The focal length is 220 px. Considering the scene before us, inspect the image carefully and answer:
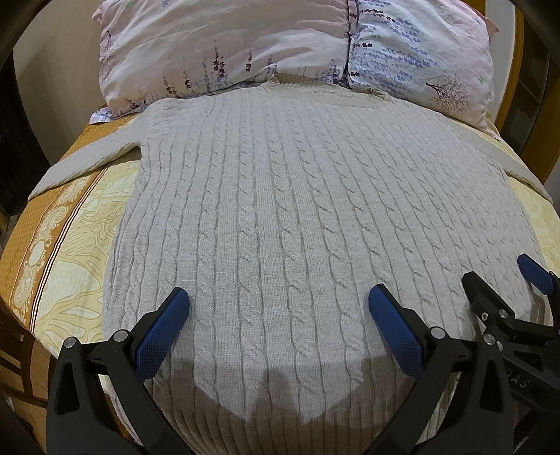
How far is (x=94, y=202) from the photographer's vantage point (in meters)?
0.17

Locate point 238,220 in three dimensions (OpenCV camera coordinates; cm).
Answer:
(-2.7, -0.5, 14.2)

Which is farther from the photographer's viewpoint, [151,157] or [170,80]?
[170,80]

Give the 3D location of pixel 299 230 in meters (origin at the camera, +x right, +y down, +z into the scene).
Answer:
(0.013, 0.001, 0.137)

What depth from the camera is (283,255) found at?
0.13m

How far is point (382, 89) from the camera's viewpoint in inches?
12.03

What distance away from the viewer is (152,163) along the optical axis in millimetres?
180

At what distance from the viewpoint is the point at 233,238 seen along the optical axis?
0.437 ft

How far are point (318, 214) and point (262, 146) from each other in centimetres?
9.7

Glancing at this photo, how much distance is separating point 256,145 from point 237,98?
6.03 inches

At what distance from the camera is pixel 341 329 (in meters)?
0.10

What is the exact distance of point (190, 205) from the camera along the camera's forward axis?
149 mm

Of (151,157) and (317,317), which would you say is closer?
(317,317)

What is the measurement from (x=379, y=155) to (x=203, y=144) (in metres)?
0.18

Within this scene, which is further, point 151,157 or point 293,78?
point 293,78

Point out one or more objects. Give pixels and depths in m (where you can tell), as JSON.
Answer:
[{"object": "patterned sheet", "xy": [70, 228]}, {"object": "sweater", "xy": [298, 209], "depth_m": 0.147}]

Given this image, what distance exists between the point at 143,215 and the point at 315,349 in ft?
0.49

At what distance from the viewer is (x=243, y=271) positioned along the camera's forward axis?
0.12 metres
